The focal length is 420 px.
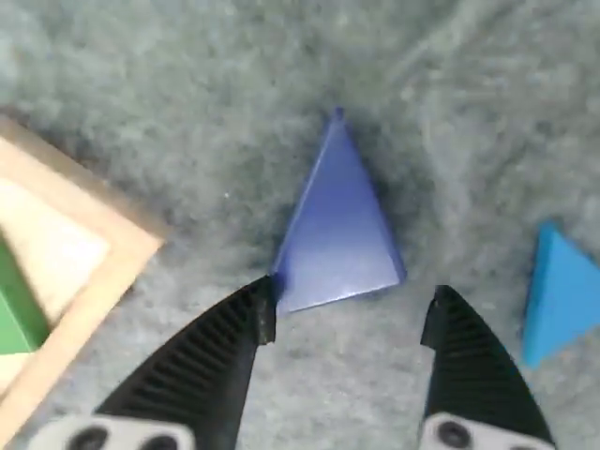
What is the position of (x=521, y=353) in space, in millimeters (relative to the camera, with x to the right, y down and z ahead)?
(74, 44, 139)

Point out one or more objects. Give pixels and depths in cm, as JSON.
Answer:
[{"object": "dark blue triangle", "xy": [337, 225], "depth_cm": 11.4}]

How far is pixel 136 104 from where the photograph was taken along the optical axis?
10.8 centimetres

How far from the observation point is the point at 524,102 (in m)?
0.103

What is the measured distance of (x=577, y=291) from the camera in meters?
0.122

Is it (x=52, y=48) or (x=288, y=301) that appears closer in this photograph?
(x=52, y=48)

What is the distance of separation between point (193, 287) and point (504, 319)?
0.319ft

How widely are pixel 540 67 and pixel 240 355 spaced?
0.315 ft

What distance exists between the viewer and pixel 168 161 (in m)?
0.114

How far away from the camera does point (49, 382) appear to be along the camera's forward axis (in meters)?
0.143

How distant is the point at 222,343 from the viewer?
0.098m

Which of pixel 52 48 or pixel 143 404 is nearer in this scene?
pixel 143 404

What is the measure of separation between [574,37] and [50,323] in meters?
0.164

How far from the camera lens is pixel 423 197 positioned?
115 mm

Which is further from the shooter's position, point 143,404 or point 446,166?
point 446,166

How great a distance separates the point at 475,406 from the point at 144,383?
0.065 m

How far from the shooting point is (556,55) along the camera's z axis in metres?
0.097

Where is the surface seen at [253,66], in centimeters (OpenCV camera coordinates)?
(-1.0, -3.7, 10.2)
